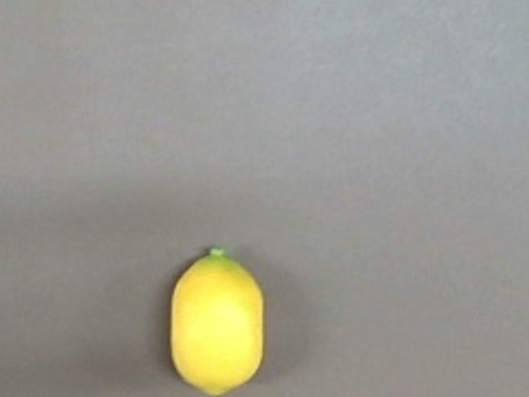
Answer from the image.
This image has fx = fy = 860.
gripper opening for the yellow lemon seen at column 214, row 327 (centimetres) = 5.6
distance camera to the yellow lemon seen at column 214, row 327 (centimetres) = 51.7
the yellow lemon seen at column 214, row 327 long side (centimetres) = 9.1
